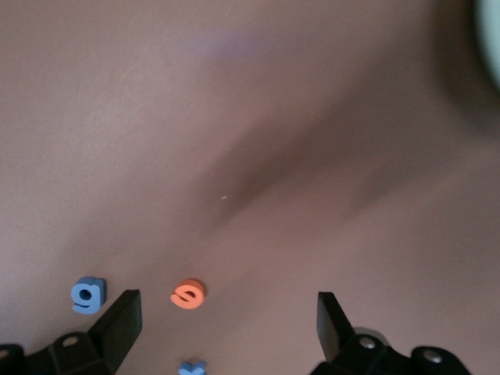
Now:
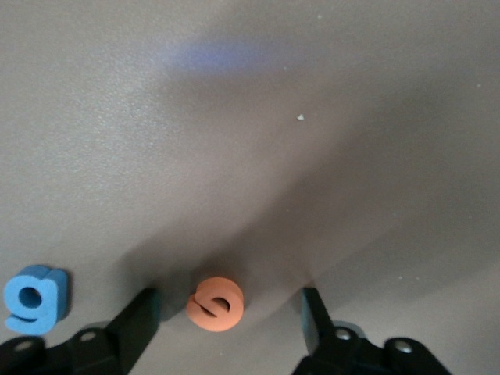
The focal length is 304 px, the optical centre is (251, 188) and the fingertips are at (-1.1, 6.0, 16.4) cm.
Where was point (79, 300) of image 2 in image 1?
[111, 295]
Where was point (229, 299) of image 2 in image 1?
[195, 292]
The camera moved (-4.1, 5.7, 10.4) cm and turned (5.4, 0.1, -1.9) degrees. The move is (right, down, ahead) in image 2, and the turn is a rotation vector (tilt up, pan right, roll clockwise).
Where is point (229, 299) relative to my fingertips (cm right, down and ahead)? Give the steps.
In image 1: (195, 292)
Lens distortion: small
Corrected for the turn = (195, 292) rotated by (-5.4, -0.1, 1.9) degrees = (188, 323)
Shift in x = 188 - 229 = -41 px
Pixels from centre = 188 - 251 = -63 px
Depth = (focal length * move right - pixels from centre * move ahead) / shift = (304 * (-4.1) - (-63) * 10.4) / (-41) = (-1246.4 - (-655.2)) / (-41) = -591.2 / (-41) = 14.4 cm
Right of the camera = (x - centre x) * depth / focal length = (229 - 251) * 14.4 / 304 = -1.0 cm
Down from the camera = (y - centre y) * depth / focal length = (299 - 188) * 14.4 / 304 = 5.3 cm
Offset = (right, down, depth) - fingertips = (-1.0, 5.3, 14.4) - (-1.1, 6.0, 16.4) = (0.1, -0.7, -2.0) cm
If I closed now, would that point be between the fingertips? yes
